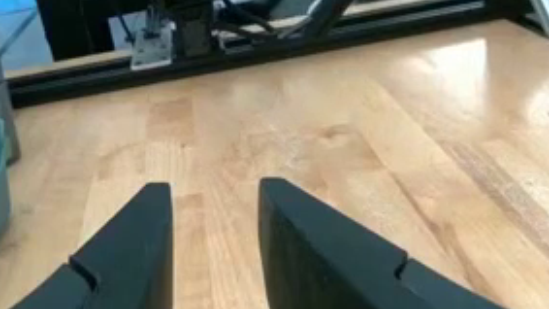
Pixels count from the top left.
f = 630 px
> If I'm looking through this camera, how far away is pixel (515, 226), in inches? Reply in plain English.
Roughly 16.3 in from the viewpoint.
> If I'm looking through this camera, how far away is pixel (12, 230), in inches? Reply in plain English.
Roughly 18.7 in from the viewpoint.
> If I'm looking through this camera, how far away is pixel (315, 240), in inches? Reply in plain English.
Roughly 3.3 in from the viewpoint.
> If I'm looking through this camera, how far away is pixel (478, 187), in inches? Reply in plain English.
Roughly 18.1 in from the viewpoint.
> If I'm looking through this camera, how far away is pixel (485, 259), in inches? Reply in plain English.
Roughly 15.4 in from the viewpoint.
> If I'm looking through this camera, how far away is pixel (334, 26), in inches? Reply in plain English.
Roughly 29.8 in from the viewpoint.
